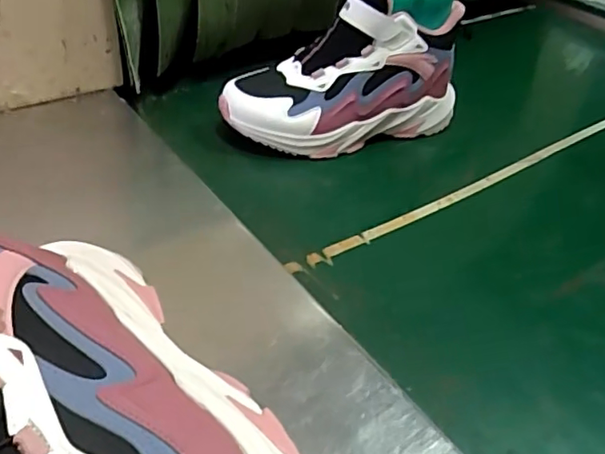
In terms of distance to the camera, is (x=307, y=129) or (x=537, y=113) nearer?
(x=307, y=129)

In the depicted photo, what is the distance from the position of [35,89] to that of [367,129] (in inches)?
13.20

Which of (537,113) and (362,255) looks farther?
(537,113)

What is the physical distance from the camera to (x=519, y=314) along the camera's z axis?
17.82 inches

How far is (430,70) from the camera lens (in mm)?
620

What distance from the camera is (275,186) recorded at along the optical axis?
1.926 ft

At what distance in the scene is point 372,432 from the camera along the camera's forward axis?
322 mm

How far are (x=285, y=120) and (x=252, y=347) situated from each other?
0.919 feet

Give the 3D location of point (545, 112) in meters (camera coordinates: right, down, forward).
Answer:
(0.497, -0.235, 1.239)

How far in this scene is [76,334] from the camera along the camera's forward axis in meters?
0.233

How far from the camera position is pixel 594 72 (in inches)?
46.27

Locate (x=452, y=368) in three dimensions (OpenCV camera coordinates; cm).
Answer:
(10.2, 9.7, 40.7)

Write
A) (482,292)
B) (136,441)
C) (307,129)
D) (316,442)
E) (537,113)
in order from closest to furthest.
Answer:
(136,441) < (316,442) < (482,292) < (307,129) < (537,113)

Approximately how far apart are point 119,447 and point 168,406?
2.5cm

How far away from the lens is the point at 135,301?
0.924 feet

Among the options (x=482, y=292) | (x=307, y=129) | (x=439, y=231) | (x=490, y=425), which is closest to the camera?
(x=490, y=425)

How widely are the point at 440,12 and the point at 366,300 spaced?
32.3 centimetres

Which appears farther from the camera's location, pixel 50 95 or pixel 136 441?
pixel 50 95

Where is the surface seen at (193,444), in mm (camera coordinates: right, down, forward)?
(-39, 77, 207)

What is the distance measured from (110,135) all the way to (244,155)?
0.131 metres

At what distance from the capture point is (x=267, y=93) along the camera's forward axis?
0.588 m

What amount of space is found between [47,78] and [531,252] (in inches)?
18.91

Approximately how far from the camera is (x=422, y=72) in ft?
2.019
